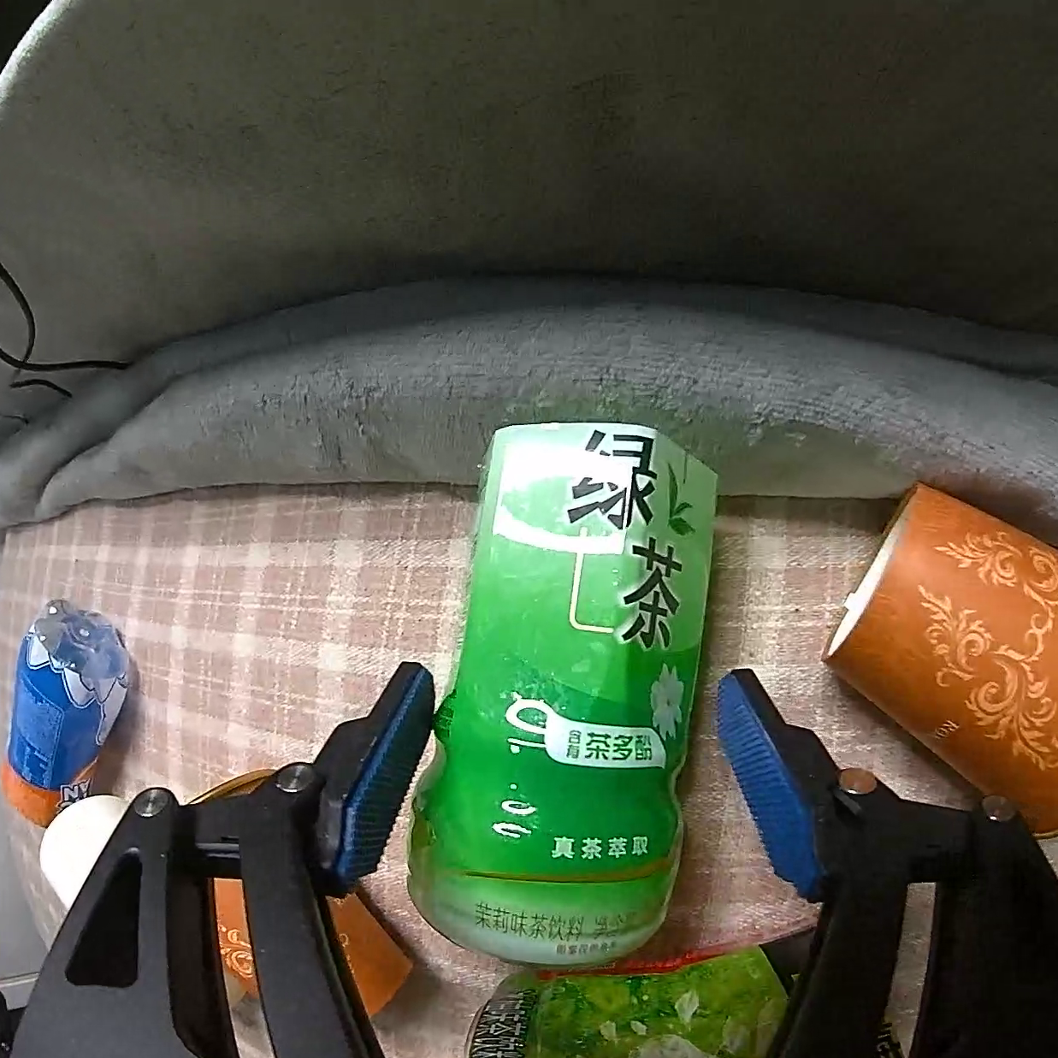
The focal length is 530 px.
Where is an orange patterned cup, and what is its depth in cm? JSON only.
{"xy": [1013, 660], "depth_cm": 7.8}
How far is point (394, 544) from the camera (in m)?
0.179
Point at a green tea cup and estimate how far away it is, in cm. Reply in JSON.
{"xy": [578, 683], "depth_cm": 10.0}
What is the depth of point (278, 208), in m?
0.103
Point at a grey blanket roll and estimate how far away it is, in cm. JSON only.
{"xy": [567, 385], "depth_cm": 12.7}
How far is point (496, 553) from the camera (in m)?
0.110
